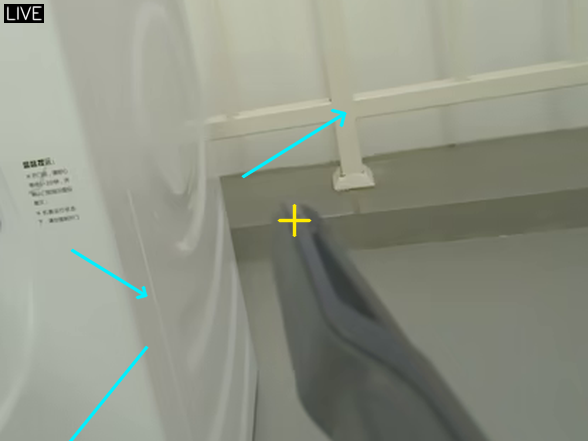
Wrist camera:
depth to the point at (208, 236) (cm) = 75.4
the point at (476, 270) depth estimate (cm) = 121.7
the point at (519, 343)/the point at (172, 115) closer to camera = point at (172, 115)
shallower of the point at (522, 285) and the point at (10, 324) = point at (10, 324)
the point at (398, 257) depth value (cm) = 128.1
